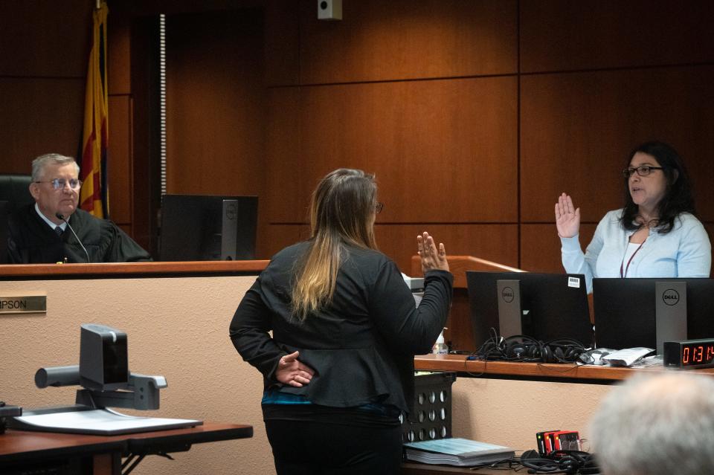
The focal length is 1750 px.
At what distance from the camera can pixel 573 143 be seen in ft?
35.2

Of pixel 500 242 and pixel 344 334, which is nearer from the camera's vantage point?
pixel 344 334

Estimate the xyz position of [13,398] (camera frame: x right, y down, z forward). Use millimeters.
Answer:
(-1223, 575, 6239)

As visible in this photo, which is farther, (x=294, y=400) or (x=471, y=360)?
(x=471, y=360)

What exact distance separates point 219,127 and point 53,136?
1218 millimetres

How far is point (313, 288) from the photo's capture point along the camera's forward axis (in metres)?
4.66

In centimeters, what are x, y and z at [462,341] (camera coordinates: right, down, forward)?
(49, 49, 819)

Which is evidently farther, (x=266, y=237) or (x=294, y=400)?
(x=266, y=237)

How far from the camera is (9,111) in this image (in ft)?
39.7

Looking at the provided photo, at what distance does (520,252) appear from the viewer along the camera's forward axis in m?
11.1

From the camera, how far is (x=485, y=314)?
244 inches

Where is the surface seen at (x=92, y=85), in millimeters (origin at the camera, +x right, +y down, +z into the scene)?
(-1835, -1058, 12153)

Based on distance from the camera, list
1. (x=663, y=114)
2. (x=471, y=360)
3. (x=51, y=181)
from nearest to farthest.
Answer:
(x=471, y=360) → (x=51, y=181) → (x=663, y=114)

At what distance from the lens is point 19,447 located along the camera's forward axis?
4042 mm

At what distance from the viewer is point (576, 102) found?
10716mm

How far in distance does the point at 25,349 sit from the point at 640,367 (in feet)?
7.46

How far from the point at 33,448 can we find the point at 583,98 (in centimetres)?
714

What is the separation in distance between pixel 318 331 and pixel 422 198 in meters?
6.75

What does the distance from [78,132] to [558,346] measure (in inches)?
286

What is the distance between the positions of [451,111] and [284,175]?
4.61ft

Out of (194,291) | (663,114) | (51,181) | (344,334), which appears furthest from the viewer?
(663,114)

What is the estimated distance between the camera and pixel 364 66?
38.3 ft

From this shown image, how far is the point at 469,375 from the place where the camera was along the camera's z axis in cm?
567
